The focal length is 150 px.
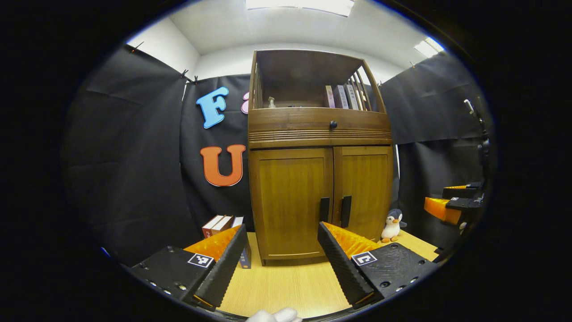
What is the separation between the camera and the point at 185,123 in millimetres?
806

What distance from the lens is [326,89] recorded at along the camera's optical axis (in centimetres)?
63.9

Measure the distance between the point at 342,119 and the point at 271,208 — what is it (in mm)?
407

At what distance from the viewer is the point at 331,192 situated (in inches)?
17.27

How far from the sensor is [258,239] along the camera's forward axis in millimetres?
443

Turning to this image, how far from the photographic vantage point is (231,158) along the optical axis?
0.87m

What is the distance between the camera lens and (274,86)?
757mm

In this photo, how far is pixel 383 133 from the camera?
1.434ft

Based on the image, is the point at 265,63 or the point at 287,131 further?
the point at 265,63

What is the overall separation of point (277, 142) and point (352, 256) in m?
0.39

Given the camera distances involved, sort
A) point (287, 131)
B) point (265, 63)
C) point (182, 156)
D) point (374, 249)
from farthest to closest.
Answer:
point (182, 156) > point (265, 63) > point (287, 131) > point (374, 249)

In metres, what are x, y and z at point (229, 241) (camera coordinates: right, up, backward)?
(-0.050, -0.081, -0.106)

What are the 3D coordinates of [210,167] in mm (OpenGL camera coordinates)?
(-488, -32, -855)

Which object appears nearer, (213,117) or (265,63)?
(265,63)

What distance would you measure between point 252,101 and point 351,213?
0.57 meters

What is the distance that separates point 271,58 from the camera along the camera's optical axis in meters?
0.50

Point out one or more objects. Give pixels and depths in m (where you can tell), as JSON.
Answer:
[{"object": "white ceiling", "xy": [277, 27]}, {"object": "white wall", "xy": [161, 48]}, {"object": "shoe cabinet", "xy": [319, 179], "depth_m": 0.437}]

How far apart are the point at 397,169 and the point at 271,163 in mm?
1091
